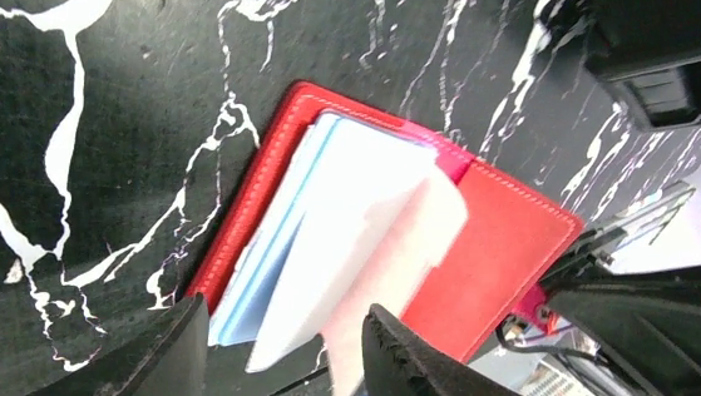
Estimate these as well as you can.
- How far is the spot at pixel x=345, y=169 from where the picture was taken?
- 19.0 cm.
- Estimate the distance between the camera and the spot at pixel x=36, y=255.
- Close to 13.1 cm.
- Seen from the camera, which is farther off, the spot at pixel x=405, y=79 or the spot at pixel x=9, y=228?
- The more distant is the spot at pixel x=405, y=79.
- How far is the spot at pixel x=93, y=367 from me, looking through this camera?
- Roughly 8.6 cm from the viewpoint.
- camera distance: the spot at pixel x=449, y=161 less than the spot at pixel x=63, y=355? True or false?
- false
- How far is it from the spot at pixel x=9, y=228 over to the spot at pixel x=93, y=367?
- Just about 5.7 cm.
